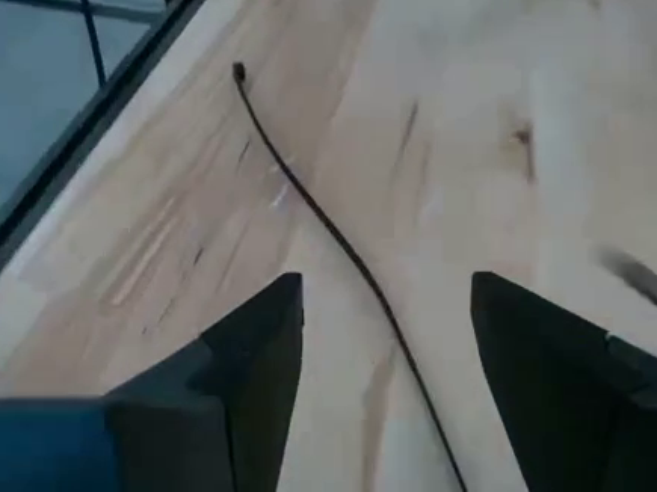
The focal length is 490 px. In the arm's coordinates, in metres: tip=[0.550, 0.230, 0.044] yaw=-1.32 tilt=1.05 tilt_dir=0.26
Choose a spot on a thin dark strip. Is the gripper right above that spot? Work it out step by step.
Thin dark strip: pixel (236, 67)
Going straight down, the gripper lands at: (381, 383)
Gap right in the image ≈ -0.063 m
Gap up in the image ≈ 0.152 m
Image right, in the arm's axes = (cos(yaw), sin(yaw)) = (cos(-1.32), sin(-1.32)) = (0.248, -0.969)
Image up, in the arm's axes = (-sin(yaw), cos(yaw)) = (0.969, 0.248)
Move = gap right * image right + gap up * image up = -0.063 * (0.248, -0.969) + 0.152 * (0.969, 0.248) = (0.132, 0.099) m
New position = tip + move = (0.550, 0.230) + (0.132, 0.099) = (0.682, 0.329) m
Distance to move = sqrt(0.132^2 + 0.099^2) = 0.165 m
Lined up (within 0.02 m)? 0.165 >= 0.02, so no
